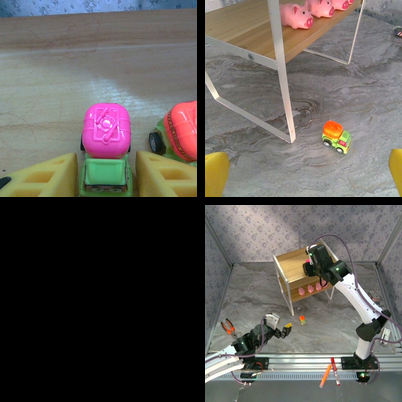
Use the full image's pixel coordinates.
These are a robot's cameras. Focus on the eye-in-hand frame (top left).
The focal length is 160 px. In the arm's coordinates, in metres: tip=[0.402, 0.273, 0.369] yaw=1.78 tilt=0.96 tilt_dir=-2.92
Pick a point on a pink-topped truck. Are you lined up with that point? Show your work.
Pink-topped truck: at (106, 135)
Going straight down, the gripper lands at: (106, 159)
Error right in the image ≈ 0.001 m
Error up in the image ≈ 0.008 m
Image right, in the arm's axes = (cos(yaw), sin(yaw)) = (cos(1.78), sin(1.78)) = (-0.208, 0.978)
Image up, in the arm's axes = (-sin(yaw), cos(yaw)) = (-0.978, -0.208)
Move = error right × image right + error up × image up = 0.001 × (-0.208, 0.978) + 0.008 × (-0.978, -0.208) = (-0.008, -0.001) m
Goal = tip + move = (0.402, 0.273) + (-0.008, -0.001) = (0.394, 0.272) m
Distance to move = √((-0.008)² + (-0.001)²) = 0.008 m
Lined up (within 0.02 m)? 0.008 < 0.02, so yes
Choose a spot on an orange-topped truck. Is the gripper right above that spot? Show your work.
Orange-topped truck: at (196, 129)
Going straight down, the gripper lands at: (106, 159)
Error right in the image ≈ 0.044 m
Error up in the image ≈ 0.009 m
Image right, in the arm's axes = (cos(yaw), sin(yaw)) = (cos(1.78), sin(1.78)) = (-0.208, 0.978)
Image up, in the arm's axes = (-sin(yaw), cos(yaw)) = (-0.978, -0.208)
Move = error right × image right + error up × image up = 0.044 × (-0.208, 0.978) + 0.009 × (-0.978, -0.208) = (-0.018, 0.041) m
Goal = tip + move = (0.402, 0.273) + (-0.018, 0.041) = (0.384, 0.314) m
Distance to move = √((-0.018)² + 0.041²) = 0.045 m
Lined up (within 0.02 m)? 0.045 ≥ 0.02, so no
